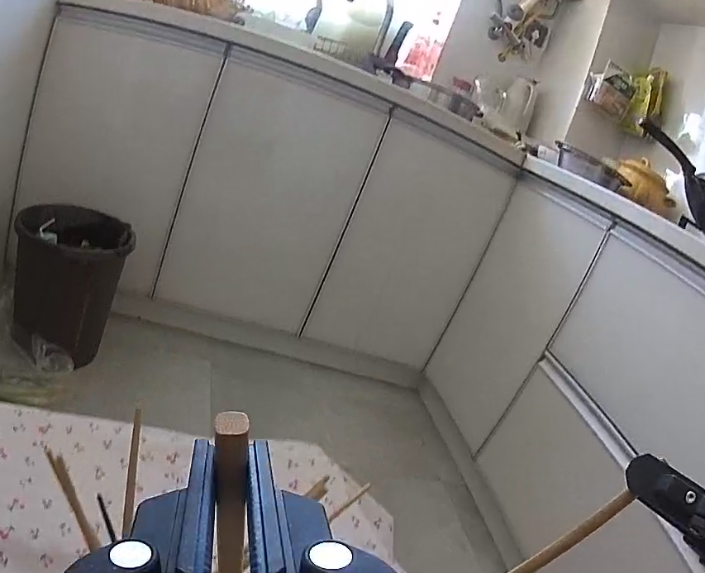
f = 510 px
Operator: Give me the depth of the wooden chopstick at pixel (232,537). I need it in mm. Leave out the unit.
Robot: 111
Operator: If I'm looking through this camera, how far away is the point at (238,174), in mm? Leave out the unit.
Robot: 1137
Operator: Measure how much further back the point at (533,7) is relative to the point at (583,197). I need it in mm. Leave out the unit.
Robot: 525
Operator: Estimate the distance that separates the wooden chopstick at pixel (232,537) and the point at (226,357). I need it in mm. Leave out the unit.
Robot: 1214
